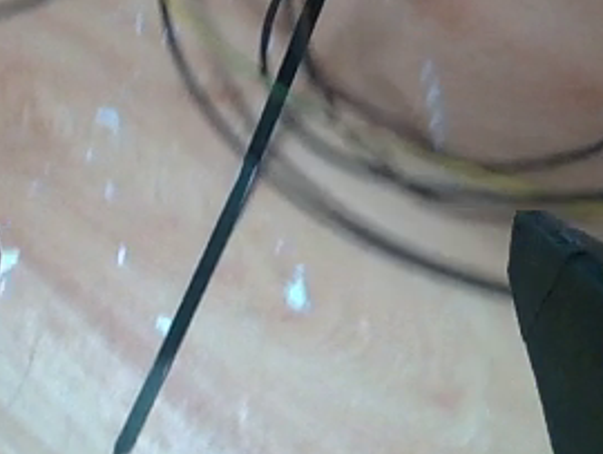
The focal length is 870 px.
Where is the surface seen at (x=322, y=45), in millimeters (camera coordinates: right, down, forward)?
(6, -54, 257)

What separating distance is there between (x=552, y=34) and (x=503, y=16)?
14mm

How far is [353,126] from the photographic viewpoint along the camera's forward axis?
253 millimetres

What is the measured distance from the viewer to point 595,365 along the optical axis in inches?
4.70

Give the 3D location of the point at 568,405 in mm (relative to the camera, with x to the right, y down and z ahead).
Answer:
(38, 25, 129)

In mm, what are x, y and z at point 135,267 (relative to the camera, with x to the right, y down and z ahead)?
(-52, 12, 272)

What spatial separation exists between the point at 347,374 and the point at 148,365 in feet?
0.203

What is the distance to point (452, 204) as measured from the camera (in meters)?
0.243

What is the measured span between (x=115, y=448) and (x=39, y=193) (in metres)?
0.084

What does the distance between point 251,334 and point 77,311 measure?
59 mm

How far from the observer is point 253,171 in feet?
0.858

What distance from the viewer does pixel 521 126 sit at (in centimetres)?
23.8

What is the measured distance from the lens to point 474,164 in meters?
0.242

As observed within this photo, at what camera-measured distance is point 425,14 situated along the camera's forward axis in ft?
0.812

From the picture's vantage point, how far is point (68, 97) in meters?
0.283

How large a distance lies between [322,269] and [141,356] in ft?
0.208

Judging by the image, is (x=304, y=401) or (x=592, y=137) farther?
(x=304, y=401)

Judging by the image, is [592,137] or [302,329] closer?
[592,137]

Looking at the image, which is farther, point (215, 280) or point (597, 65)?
point (215, 280)

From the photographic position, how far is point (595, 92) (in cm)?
23.3

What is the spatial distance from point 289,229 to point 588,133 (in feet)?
0.286
